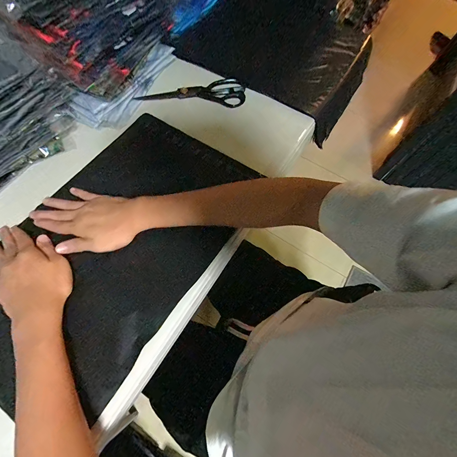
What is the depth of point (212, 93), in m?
0.533
